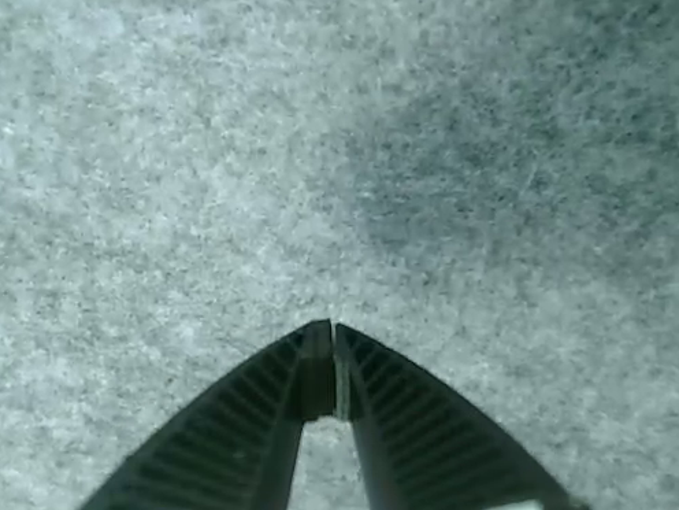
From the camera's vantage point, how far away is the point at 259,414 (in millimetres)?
103

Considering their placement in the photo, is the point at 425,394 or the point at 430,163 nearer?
the point at 425,394

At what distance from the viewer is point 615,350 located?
6.10 inches

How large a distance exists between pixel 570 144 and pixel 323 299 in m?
0.07

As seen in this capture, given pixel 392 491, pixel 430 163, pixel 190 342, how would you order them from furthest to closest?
pixel 190 342
pixel 430 163
pixel 392 491

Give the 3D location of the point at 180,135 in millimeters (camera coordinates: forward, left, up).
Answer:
(144, 37, 28)

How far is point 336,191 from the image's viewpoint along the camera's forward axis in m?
0.14

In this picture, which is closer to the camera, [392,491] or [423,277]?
[392,491]

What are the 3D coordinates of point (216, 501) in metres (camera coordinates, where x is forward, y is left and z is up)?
(0.085, 0.016, -0.033)

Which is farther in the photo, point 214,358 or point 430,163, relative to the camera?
point 214,358

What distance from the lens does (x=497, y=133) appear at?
13.7 centimetres

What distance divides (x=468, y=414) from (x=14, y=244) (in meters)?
0.12

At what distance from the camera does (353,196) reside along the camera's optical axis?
146mm

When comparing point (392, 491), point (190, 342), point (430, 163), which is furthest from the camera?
point (190, 342)

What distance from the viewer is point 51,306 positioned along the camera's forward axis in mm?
164

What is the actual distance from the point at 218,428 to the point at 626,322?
0.10m

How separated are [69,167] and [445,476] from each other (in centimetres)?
11.3

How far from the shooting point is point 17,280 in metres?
0.16

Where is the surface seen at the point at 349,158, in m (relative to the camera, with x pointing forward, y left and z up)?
(0.142, -0.002, 0.022)

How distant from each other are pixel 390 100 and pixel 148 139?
0.186 feet

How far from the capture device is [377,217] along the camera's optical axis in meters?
0.15

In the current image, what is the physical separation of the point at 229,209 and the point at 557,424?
103 millimetres

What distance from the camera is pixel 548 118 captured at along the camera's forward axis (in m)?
0.13
